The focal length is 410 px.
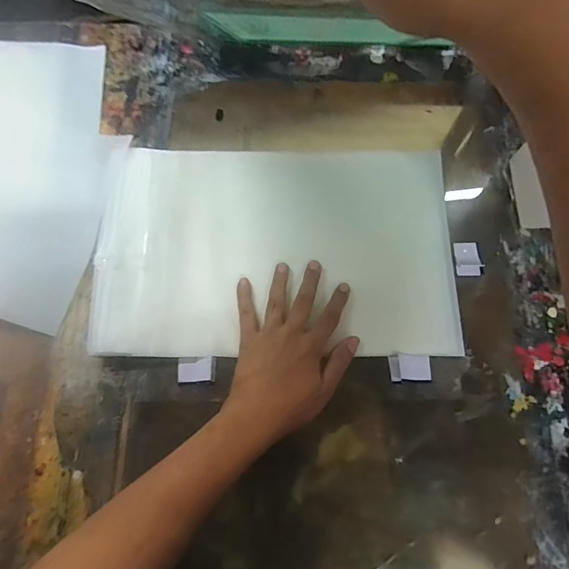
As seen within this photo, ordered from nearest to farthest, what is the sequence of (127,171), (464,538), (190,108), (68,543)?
1. (68,543)
2. (464,538)
3. (127,171)
4. (190,108)

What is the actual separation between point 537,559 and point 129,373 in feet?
1.43

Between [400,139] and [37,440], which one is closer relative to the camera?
[37,440]

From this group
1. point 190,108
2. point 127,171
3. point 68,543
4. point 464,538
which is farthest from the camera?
point 190,108

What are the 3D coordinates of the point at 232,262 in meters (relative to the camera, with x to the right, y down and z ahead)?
(-0.059, -0.025, 0.464)

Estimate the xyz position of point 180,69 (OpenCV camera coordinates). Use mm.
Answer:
(-139, -286, 553)

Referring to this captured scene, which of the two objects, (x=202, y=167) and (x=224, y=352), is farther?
(x=202, y=167)

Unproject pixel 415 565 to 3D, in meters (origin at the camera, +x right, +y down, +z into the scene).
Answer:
(0.122, 0.263, 0.381)

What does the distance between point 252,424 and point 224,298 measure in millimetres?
143

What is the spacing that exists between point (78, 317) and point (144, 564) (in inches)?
10.03

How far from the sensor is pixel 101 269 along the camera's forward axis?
1.411 feet

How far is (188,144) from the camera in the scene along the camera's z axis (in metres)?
0.53

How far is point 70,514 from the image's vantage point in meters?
0.39

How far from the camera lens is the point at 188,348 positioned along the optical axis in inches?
17.15

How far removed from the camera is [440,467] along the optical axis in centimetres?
41.4

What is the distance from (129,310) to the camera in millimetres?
427

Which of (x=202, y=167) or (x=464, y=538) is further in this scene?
(x=202, y=167)

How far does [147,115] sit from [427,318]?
1.388 ft

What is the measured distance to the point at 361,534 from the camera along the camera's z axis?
463mm

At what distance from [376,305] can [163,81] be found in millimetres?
401

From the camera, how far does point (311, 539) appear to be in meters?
0.49

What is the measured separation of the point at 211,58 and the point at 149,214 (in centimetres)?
25.0

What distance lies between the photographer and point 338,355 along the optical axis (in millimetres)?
422
